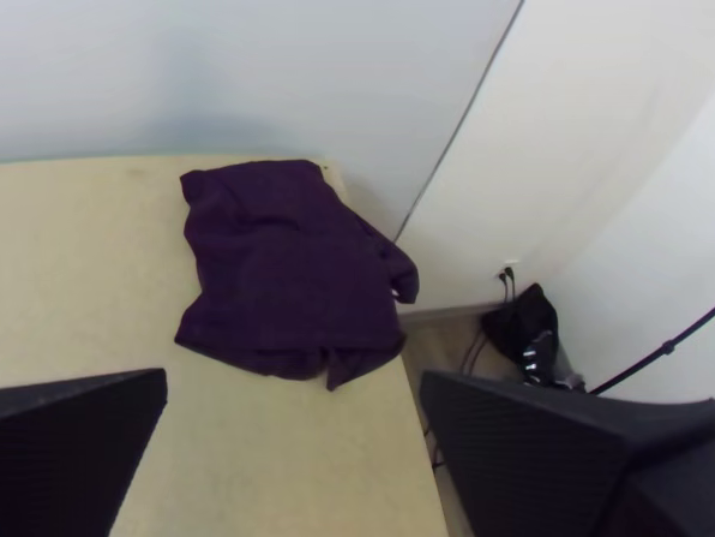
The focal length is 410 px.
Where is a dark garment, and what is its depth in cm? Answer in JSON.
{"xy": [302, 270], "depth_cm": 45.5}
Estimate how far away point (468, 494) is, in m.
0.078
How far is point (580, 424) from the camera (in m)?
0.049
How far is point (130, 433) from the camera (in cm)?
8.3
